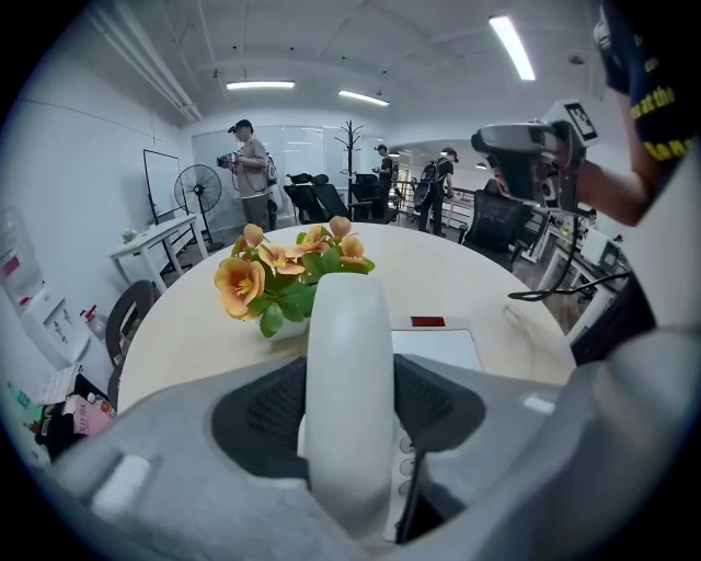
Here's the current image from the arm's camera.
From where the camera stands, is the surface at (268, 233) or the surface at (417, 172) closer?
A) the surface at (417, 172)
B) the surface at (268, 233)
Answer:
B) the surface at (268, 233)
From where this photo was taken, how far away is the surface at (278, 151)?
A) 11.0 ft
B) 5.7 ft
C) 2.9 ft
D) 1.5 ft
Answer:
A) 11.0 ft
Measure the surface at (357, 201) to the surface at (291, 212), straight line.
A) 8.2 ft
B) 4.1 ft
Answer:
A) 8.2 ft
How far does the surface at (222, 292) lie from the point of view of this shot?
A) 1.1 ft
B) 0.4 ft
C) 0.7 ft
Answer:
B) 0.4 ft
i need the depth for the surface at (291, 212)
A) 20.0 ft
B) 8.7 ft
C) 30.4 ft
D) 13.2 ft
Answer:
D) 13.2 ft
